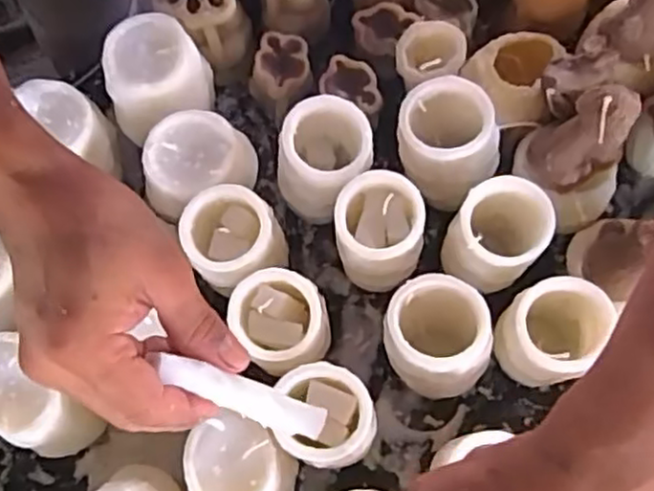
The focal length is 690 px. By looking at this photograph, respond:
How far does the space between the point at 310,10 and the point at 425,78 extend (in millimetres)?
141

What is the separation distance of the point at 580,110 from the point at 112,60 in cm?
31.6

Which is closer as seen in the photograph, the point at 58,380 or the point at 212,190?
the point at 58,380

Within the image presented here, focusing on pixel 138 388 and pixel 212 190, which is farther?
pixel 212 190

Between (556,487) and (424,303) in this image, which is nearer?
(556,487)

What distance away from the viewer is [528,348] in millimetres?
416

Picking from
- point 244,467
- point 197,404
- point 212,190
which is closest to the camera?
point 197,404

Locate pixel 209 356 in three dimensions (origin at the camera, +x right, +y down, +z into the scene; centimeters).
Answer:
(-5.6, 5.3, 32.6)

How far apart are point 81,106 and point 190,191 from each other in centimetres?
10.2

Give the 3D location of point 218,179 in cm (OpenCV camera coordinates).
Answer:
(-7.3, -4.4, 46.0)

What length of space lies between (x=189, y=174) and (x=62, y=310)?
0.19 m

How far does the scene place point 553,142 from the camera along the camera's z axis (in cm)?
46.3

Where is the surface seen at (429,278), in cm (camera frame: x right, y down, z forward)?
(6.4, 2.1, 42.6)

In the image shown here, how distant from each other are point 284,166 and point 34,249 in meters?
0.21

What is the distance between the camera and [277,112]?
0.56 metres

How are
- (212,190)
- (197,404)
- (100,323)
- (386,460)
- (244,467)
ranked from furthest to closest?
(386,460)
(212,190)
(244,467)
(197,404)
(100,323)

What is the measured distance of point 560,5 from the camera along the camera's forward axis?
544 mm

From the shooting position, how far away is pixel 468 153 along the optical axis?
0.46 metres

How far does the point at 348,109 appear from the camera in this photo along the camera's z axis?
45.6 centimetres

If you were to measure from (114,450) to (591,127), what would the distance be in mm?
403

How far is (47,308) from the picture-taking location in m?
0.29

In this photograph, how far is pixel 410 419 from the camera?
0.51 m

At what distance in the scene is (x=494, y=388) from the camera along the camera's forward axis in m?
0.51
